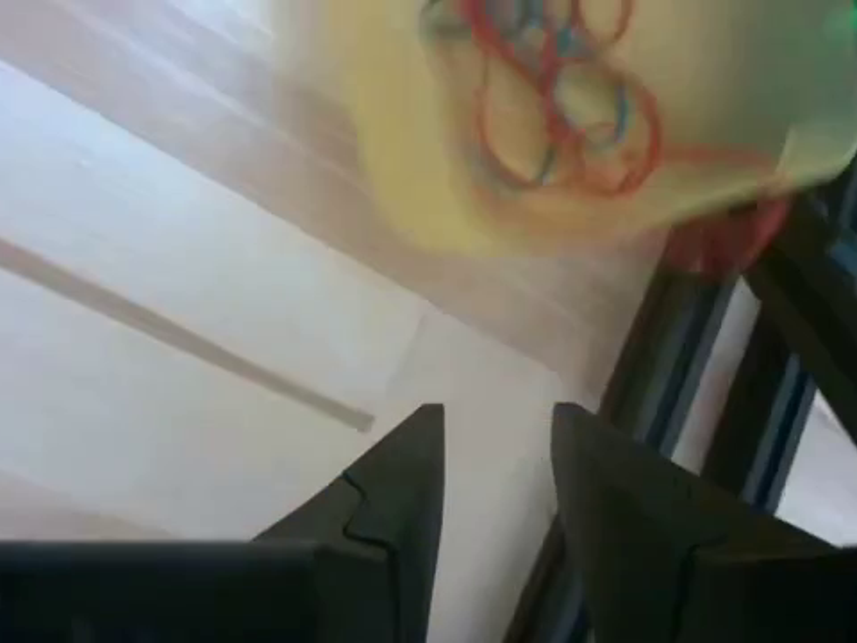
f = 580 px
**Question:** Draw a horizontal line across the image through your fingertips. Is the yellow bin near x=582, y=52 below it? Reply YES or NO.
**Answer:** NO.

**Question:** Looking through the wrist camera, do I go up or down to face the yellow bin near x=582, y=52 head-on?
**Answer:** up

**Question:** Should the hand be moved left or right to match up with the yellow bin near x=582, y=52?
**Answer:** right

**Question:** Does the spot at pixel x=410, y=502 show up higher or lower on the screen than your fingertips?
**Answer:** Lower.

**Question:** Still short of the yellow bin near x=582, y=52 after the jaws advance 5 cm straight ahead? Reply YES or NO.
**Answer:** YES.

